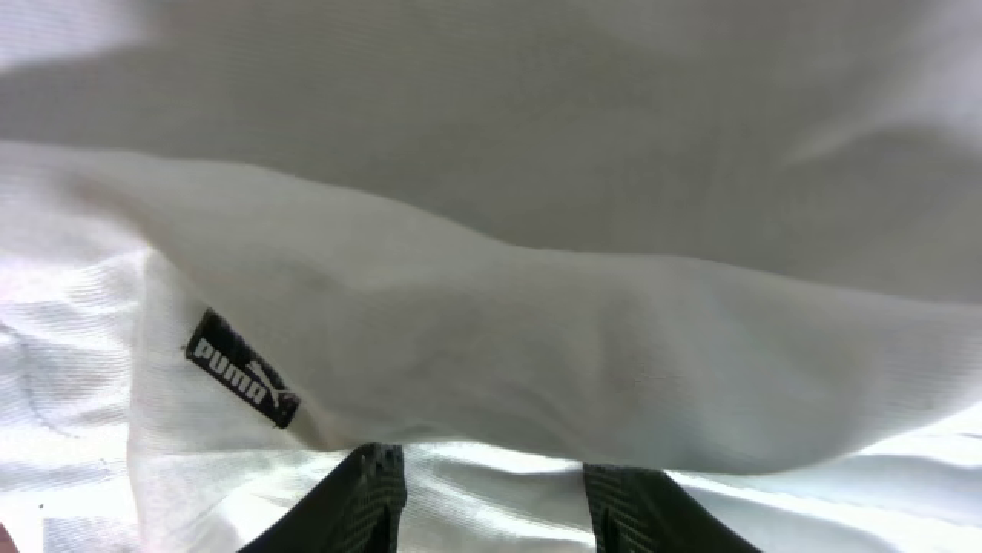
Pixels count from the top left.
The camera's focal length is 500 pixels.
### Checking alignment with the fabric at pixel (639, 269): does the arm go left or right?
right

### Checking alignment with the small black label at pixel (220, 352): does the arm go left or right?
left

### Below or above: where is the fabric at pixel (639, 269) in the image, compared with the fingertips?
above

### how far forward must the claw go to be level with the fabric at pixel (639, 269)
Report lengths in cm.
~0.9 cm

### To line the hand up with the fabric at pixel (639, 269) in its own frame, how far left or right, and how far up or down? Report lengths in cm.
right: 2.6 cm / up: 3.5 cm

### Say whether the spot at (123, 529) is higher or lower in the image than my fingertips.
lower

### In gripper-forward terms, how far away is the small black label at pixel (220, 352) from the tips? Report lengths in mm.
~11 mm

